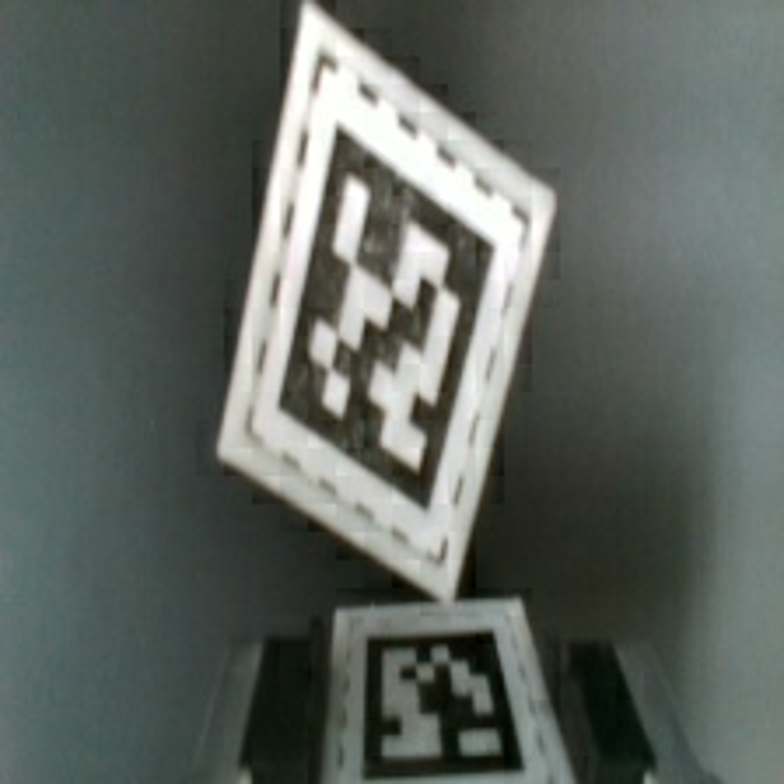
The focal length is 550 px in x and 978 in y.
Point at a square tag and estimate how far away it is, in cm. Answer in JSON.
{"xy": [397, 253], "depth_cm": 6.4}
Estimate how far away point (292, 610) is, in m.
0.10
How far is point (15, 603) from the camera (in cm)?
9.8
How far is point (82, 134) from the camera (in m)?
0.09
